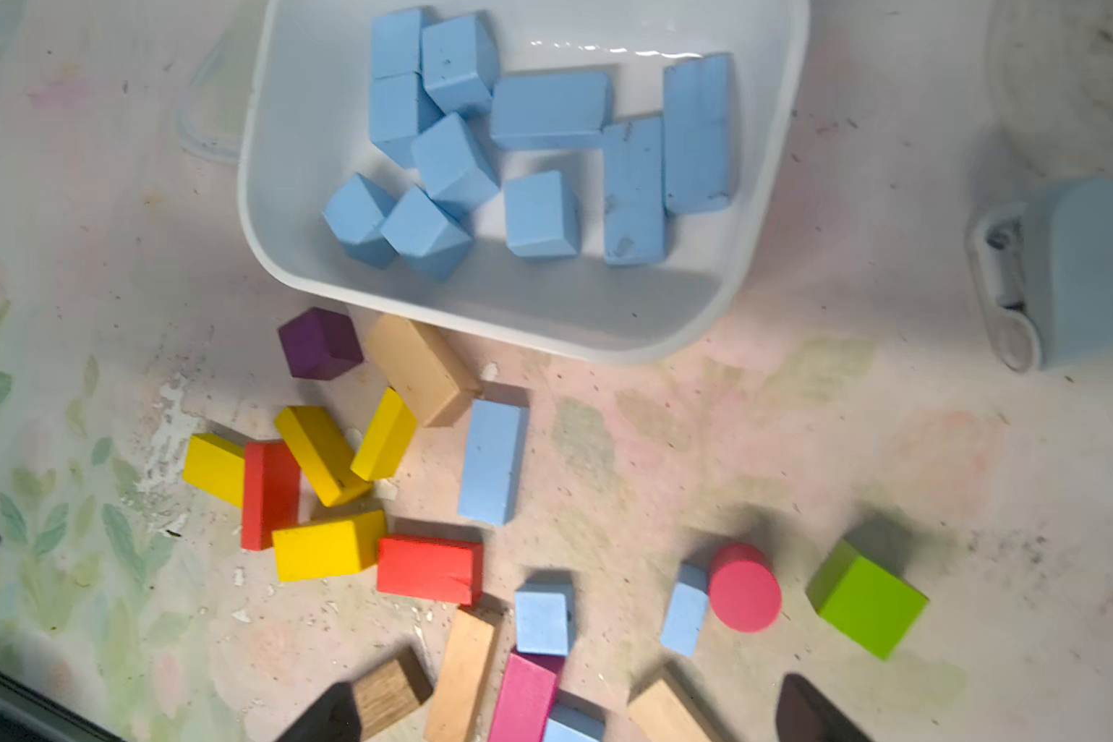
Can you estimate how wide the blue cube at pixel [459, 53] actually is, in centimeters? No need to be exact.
4 centimeters.

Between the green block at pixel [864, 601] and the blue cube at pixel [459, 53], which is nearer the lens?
The green block.

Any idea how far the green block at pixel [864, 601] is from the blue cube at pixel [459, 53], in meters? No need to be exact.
0.30 meters.

